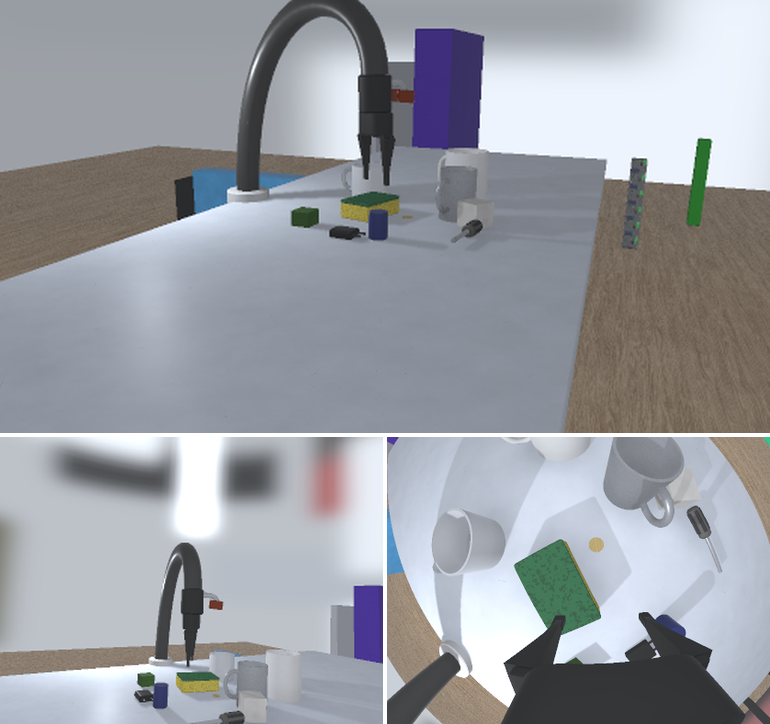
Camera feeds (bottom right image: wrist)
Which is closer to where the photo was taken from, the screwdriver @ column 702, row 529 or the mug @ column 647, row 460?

The mug

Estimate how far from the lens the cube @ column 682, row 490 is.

~14.8 cm

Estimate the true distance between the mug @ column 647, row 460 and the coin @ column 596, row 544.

~13.4 cm

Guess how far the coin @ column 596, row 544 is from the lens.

~21.0 cm

